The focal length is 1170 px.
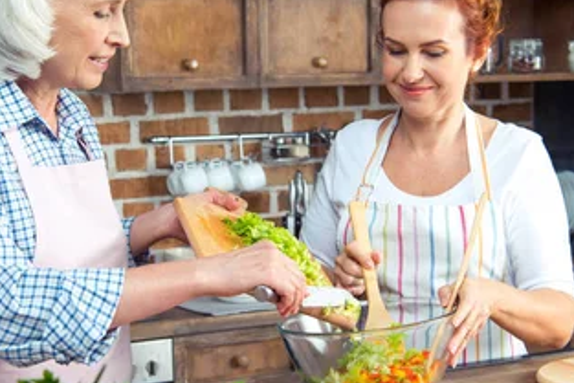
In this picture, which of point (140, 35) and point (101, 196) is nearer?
point (101, 196)

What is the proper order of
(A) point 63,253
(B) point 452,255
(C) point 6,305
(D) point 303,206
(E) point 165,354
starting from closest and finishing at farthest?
(C) point 6,305
(A) point 63,253
(B) point 452,255
(E) point 165,354
(D) point 303,206

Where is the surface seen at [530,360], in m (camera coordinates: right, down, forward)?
(0.50, 0.35, 2.40)

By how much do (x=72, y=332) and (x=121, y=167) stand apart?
2142mm

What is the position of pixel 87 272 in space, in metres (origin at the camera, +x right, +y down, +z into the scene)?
(-0.31, 0.13, 1.82)

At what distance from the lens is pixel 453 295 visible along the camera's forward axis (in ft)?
6.99

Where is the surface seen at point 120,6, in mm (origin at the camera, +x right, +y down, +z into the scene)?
(-303, -335, 2137)

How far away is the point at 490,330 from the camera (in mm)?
2599

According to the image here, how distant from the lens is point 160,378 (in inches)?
131

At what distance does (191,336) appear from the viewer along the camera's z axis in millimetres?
3357

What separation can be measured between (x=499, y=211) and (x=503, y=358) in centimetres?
32

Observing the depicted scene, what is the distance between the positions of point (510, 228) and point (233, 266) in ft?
2.75

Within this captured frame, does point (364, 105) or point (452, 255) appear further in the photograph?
point (364, 105)

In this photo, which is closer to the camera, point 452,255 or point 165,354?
point 452,255

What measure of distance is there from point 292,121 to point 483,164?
1.68 m

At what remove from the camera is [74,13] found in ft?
6.77

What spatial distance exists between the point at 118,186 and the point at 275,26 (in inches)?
29.2

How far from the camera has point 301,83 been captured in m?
3.78

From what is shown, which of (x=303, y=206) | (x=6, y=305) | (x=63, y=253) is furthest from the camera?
(x=303, y=206)

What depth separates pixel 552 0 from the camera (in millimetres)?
4560

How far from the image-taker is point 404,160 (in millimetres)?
2694

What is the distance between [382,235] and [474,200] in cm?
22

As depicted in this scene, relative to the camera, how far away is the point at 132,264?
2454 millimetres
